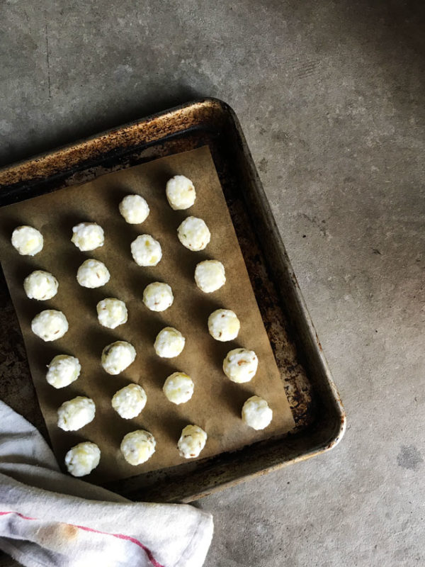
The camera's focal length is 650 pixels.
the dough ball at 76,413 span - 0.038 m.
